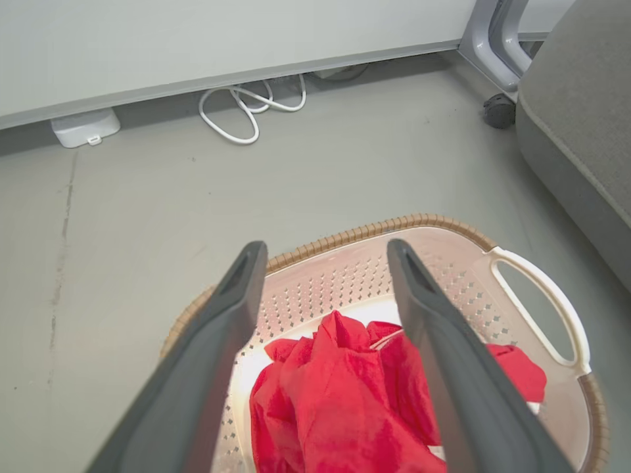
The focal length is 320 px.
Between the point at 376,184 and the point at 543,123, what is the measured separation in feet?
0.809

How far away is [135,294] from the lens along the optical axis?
410 millimetres

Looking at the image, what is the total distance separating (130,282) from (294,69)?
1.363 feet

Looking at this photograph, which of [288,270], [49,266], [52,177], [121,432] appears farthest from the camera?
[52,177]

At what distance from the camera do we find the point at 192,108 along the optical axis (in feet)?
1.918

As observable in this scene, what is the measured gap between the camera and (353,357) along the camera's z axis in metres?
0.263

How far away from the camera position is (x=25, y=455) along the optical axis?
0.325m

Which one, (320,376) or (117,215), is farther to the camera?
(117,215)

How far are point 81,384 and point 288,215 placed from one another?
0.310 metres

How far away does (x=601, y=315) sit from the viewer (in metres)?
0.400

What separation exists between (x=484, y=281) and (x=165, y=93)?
20.41 inches

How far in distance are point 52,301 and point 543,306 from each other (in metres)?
0.625

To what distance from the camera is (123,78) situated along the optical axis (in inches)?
18.34

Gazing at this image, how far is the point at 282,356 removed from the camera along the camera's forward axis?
1.114ft

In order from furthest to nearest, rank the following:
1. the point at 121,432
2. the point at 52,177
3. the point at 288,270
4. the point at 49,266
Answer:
the point at 52,177, the point at 49,266, the point at 288,270, the point at 121,432

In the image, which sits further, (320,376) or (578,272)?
(578,272)

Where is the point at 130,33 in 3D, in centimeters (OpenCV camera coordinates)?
(-24.4, -26.9, 42.0)

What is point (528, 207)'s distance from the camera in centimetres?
49.2

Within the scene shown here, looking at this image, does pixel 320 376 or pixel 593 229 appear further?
pixel 593 229

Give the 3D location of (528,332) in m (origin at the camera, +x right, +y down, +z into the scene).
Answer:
(0.178, 0.081, 0.256)

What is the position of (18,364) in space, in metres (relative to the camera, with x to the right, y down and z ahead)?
(-0.331, 0.144, 0.367)

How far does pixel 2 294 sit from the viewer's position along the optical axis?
0.407m

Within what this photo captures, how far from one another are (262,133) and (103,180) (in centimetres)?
25.5
